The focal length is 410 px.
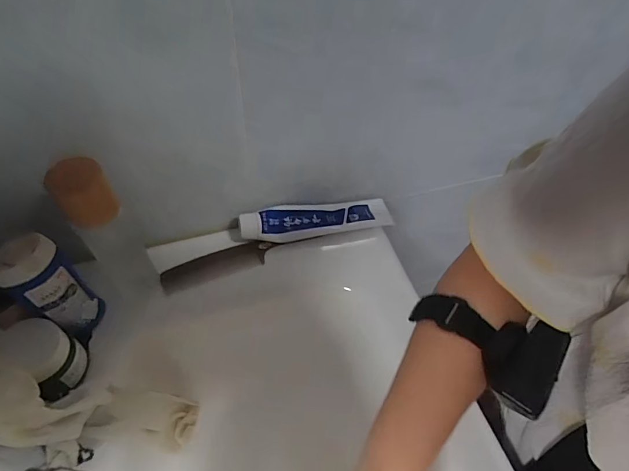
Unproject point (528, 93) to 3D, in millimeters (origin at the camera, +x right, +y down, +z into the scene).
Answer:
(269, -177, 531)

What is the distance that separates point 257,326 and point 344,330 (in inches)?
4.24

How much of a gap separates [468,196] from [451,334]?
382 mm

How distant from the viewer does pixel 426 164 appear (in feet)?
1.843

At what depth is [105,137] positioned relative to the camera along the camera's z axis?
41.6 centimetres

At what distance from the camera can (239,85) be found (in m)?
0.378

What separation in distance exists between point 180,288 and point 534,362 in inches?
14.32

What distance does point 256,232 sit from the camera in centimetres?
49.4

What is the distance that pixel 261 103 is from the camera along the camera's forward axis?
39.4 cm

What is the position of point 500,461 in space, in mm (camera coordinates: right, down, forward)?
(177, 217, 375)

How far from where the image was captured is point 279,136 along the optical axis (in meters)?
0.435

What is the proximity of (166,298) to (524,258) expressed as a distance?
0.370 meters

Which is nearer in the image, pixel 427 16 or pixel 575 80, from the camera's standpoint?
pixel 427 16

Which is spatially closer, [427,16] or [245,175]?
[427,16]

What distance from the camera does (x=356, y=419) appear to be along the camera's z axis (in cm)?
48.6

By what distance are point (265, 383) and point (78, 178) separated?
1.015ft

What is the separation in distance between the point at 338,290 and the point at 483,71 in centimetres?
30.5

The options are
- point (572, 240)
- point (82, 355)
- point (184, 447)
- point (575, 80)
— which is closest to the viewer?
point (572, 240)

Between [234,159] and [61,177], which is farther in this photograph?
[234,159]

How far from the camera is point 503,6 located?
433 millimetres

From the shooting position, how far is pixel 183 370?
1.557ft

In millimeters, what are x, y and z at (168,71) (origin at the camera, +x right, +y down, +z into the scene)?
(-131, -145, 372)

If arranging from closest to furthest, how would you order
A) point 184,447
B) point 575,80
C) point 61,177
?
point 61,177
point 184,447
point 575,80
